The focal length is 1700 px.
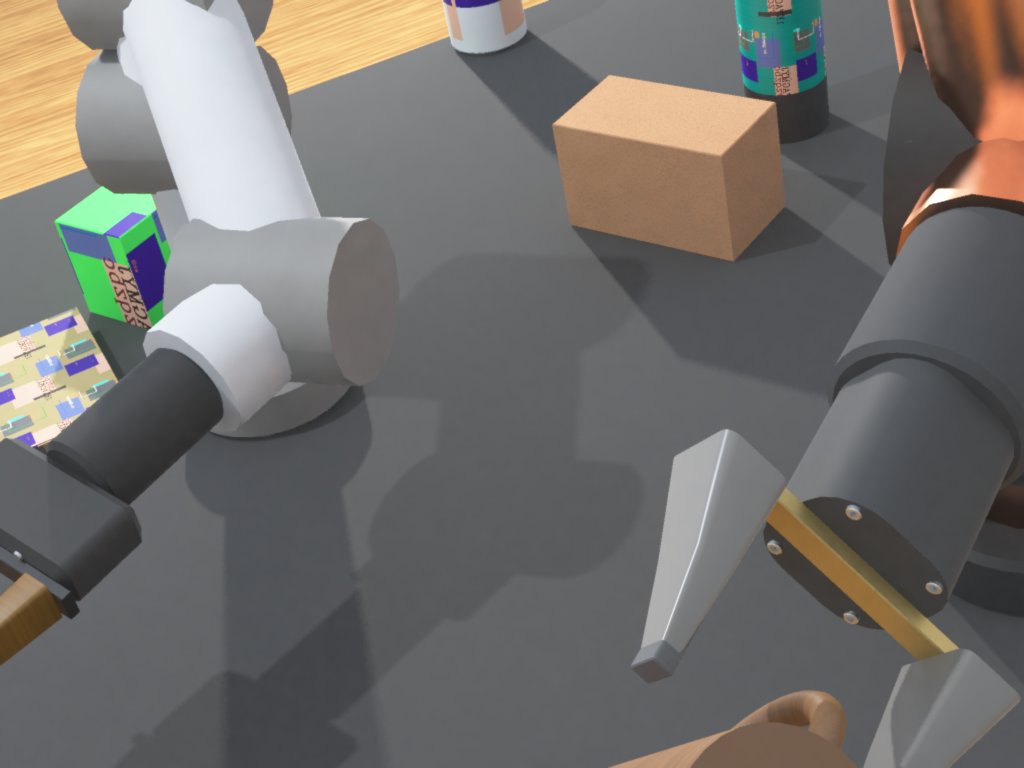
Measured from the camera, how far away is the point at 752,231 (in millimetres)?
1142

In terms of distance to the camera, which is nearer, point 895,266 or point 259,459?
point 895,266

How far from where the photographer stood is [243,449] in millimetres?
1063

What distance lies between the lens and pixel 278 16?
3.292 m

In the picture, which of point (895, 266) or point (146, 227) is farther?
point (146, 227)

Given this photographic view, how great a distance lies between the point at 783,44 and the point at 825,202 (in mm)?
118

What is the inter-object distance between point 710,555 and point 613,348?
60.3 cm

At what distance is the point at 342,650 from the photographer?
2.975 feet

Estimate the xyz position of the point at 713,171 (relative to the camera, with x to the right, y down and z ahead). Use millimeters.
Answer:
(130, -137, 1094)

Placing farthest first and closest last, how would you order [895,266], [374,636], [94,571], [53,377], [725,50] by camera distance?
[725,50] → [53,377] → [374,636] → [94,571] → [895,266]

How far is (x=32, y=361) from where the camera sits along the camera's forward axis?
3.747 feet

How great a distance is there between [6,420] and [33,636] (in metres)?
0.355

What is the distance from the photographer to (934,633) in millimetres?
518

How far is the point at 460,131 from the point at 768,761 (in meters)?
0.969

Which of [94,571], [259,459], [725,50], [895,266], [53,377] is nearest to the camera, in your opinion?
[895,266]

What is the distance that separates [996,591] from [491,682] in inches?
10.08

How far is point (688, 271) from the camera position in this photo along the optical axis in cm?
113.2

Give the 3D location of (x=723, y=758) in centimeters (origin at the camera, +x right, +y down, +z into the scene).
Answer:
(5.2, 9.2, 41.8)

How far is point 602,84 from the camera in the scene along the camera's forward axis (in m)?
1.187

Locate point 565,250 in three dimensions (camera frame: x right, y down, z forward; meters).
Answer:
(0.037, -0.093, 1.179)

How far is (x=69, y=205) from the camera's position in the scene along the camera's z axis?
136.0cm

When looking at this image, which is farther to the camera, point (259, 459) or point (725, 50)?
point (725, 50)

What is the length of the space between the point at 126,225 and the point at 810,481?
0.740 metres
